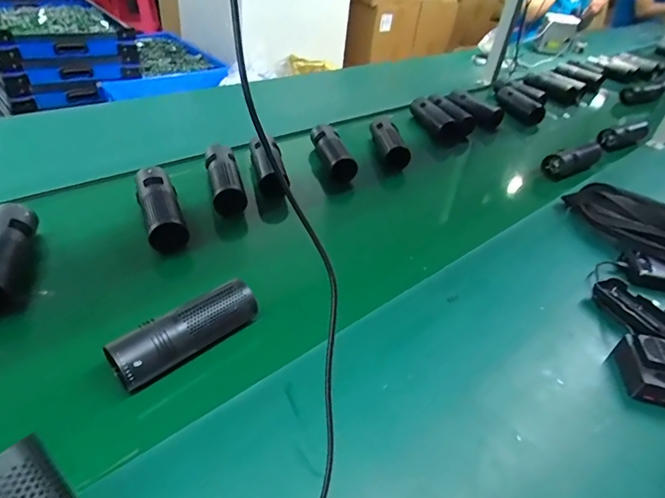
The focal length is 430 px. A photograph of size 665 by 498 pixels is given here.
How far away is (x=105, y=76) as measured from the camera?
167.1 centimetres

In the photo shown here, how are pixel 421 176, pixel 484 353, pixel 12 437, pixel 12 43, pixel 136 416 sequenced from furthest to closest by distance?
pixel 12 43 > pixel 421 176 > pixel 136 416 > pixel 12 437 > pixel 484 353

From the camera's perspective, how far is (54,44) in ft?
5.021

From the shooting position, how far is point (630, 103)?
1.530 m

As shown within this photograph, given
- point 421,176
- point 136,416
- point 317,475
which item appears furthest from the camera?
point 421,176

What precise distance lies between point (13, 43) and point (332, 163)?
1324 millimetres

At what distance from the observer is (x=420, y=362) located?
51.1 cm

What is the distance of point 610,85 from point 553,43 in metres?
0.607

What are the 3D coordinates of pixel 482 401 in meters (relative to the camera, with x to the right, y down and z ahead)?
(0.168, 0.170, 0.478)

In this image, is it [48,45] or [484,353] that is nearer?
[484,353]

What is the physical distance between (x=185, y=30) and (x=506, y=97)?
191.9 centimetres

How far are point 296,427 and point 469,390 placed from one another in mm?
201

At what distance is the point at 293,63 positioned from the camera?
2174 mm

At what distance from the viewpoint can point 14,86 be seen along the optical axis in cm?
152.3

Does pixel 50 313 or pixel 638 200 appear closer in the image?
pixel 50 313

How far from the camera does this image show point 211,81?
189.4cm

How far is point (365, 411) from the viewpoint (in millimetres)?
462

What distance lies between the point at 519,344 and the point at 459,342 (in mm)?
83

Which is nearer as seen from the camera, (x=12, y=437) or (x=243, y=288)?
(x=243, y=288)

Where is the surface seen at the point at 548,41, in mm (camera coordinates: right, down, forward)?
(1087, -1046, 2153)

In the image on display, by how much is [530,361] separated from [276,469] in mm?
340

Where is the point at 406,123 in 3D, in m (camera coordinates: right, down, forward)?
(0.201, -0.340, 1.161)

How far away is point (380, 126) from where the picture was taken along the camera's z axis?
1.001m
